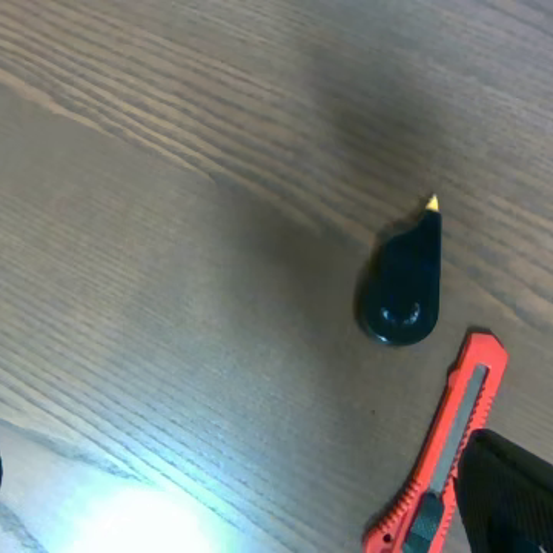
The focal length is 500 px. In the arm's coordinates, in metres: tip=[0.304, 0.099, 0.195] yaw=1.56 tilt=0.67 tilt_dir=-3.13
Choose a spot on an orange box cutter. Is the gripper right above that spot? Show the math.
Orange box cutter: pixel (410, 530)
Spot straight below the gripper: (228, 409)
Error right in the image ~ 0.101 m
Error up in the image ~ -0.065 m
Image right, in the arm's axes = (cos(yaw), sin(yaw)) = (cos(1.56), sin(1.56)) = (0.011, 1.000)
Image up, in the arm's axes = (-sin(yaw), cos(yaw)) = (-1.000, 0.011)
Move = error right * image right + error up * image up = 0.101 * (0.011, 1.000) + (-0.065) * (-1.000, 0.011) = (0.066, 0.100) m
Target = tip + move = (0.304, 0.099) + (0.066, 0.100) = (0.370, 0.199) m
Length of the move = sqrt(0.066**2 + 0.100**2) = 0.120 m
Lined up (within 0.02 m)? 0.120 >= 0.02, so no
